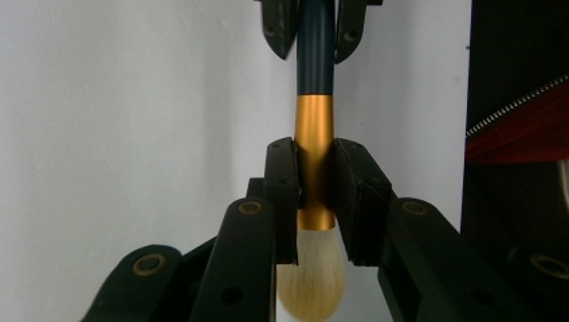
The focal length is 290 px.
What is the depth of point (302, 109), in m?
0.085
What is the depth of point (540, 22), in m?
0.173
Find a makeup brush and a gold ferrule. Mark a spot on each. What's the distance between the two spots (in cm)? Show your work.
Makeup brush: at (310, 281), depth: about 9.2 cm
Gold ferrule: at (314, 109), depth: about 8.4 cm
Difference across the image: about 5.3 cm
Depth difference = 9.2 - 8.4 = 0.8 cm
Straight-line distance = sqrt(difference across the image^2 + depth difference^2) = sqrt(5.3^2 + 0.8^2) = 5.4 cm
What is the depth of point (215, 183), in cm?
18.0
